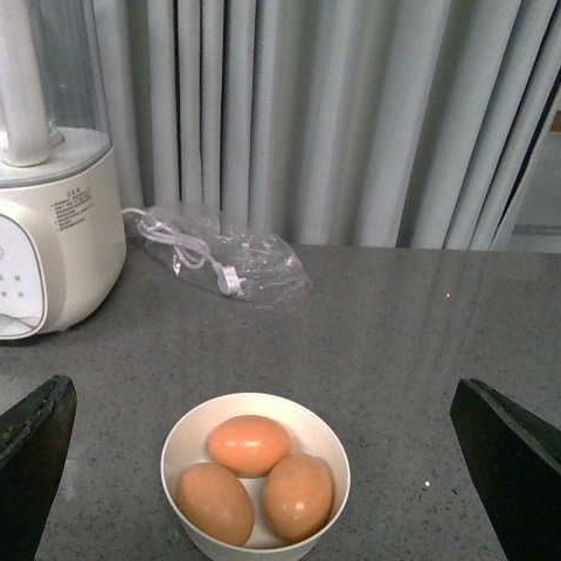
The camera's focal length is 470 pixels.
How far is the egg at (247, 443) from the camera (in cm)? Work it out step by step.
Physical size ≈ 4.3 cm
Opposite edges: (225, 421), (271, 466)
Apparent size = √((271 − 225)² + (466 − 421)²) = 64 px
Distance from the camera = focal length × physical size / apparent size = 470 × 4.3 / 64 = 31.6 cm
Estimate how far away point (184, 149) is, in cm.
61.3
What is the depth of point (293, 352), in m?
0.459
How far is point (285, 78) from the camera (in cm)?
56.8
